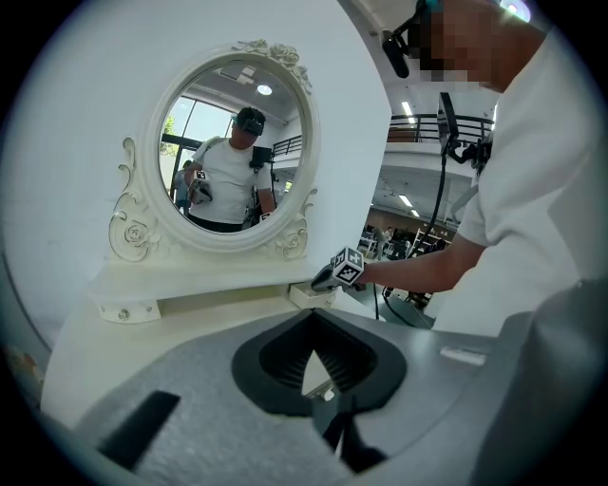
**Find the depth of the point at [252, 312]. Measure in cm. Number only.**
39.7

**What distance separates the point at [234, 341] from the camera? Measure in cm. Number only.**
6.1

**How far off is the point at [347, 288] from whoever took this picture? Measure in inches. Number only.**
16.8

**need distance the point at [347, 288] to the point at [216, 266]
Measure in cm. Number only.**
41.9

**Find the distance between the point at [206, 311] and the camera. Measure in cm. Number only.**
33.4

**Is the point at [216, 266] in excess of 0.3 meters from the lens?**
yes

